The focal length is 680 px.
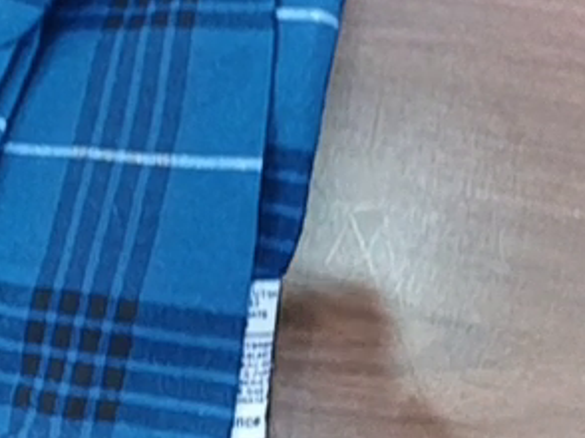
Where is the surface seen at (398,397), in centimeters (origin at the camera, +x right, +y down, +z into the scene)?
(3.3, 5.5, 20.4)

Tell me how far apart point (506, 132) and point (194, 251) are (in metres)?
0.106

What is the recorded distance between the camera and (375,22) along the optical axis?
0.219 meters

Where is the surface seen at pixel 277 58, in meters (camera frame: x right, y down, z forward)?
(-0.004, -0.049, 0.205)

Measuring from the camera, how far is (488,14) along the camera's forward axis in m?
0.216

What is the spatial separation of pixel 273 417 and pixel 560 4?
0.166 metres

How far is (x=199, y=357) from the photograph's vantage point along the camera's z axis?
0.190 m

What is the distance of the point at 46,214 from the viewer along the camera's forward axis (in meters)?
0.203

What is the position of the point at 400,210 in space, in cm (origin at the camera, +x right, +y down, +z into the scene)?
(3.4, -0.3, 21.1)

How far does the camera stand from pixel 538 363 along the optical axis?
20.1cm

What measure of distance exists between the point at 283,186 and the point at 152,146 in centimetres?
4.2

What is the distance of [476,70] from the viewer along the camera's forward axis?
0.214 metres

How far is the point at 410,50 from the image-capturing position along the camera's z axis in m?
0.216

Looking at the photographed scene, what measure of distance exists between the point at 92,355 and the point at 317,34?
120mm

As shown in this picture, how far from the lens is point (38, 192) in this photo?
20.5cm

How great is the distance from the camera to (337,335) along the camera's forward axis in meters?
0.208

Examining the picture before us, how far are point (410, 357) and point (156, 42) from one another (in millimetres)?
128

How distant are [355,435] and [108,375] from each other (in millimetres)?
77
